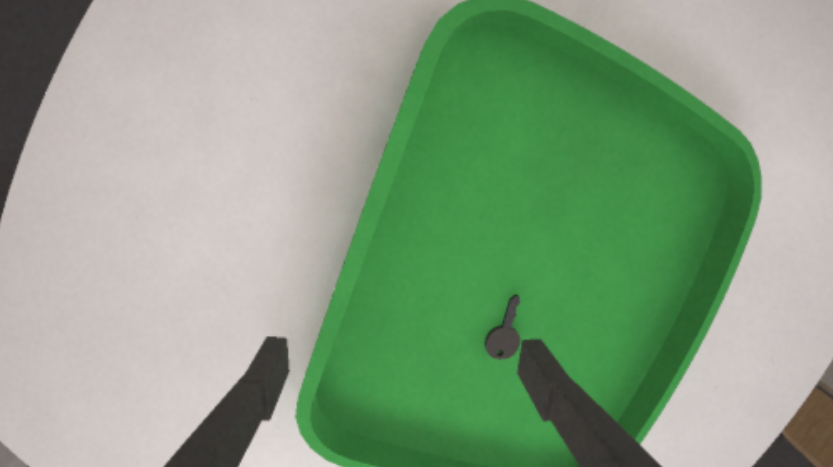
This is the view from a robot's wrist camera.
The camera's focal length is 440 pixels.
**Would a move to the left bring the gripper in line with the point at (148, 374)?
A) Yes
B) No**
A

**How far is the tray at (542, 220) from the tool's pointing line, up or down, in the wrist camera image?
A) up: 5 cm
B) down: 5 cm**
A

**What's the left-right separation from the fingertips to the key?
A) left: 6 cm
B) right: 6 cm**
B

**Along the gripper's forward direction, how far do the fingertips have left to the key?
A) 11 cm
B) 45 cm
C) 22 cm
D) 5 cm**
D

